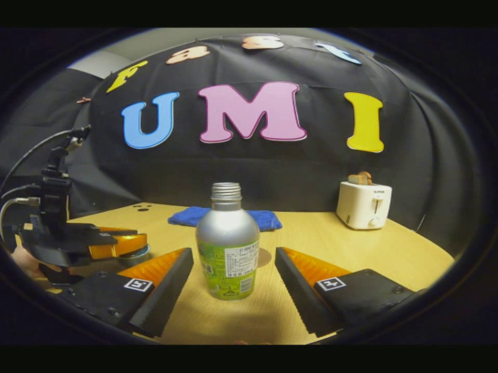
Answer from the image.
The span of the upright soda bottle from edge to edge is 6.6 cm.
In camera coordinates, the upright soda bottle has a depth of 16.4 cm.
